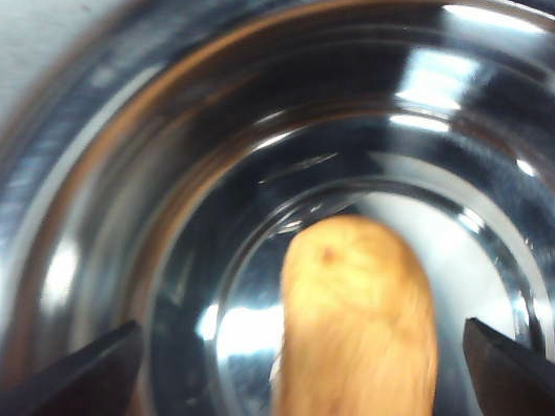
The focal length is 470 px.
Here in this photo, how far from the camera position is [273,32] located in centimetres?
13.5

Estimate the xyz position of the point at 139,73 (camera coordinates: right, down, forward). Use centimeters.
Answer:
(-3.6, -3.5, 12.9)

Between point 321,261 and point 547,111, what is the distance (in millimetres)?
86

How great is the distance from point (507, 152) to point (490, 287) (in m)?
0.061

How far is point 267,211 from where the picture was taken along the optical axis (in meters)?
0.199

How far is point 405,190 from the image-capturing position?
0.670 ft

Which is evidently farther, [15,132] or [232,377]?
[232,377]

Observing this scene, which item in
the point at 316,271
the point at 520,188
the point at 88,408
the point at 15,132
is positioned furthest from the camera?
the point at 520,188

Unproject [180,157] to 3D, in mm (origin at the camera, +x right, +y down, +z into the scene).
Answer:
(-31, -16, 154)

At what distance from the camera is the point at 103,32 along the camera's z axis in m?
0.124

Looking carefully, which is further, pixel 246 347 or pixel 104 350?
pixel 246 347

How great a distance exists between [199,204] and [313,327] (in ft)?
0.216

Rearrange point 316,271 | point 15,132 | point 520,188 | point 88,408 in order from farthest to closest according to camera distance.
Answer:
1. point 520,188
2. point 316,271
3. point 15,132
4. point 88,408

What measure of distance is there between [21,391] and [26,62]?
23.8cm

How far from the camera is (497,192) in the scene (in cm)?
18.2

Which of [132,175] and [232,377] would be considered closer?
[132,175]

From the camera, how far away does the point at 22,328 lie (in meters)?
0.128

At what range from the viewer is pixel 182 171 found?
0.523 feet

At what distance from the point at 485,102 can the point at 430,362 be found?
8.8 centimetres

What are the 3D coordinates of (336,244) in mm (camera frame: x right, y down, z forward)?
(18, 11, 143)

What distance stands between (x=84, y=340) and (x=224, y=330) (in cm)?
6.3

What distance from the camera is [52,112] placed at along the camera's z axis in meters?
0.122

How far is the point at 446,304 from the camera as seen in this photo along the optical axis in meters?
0.198
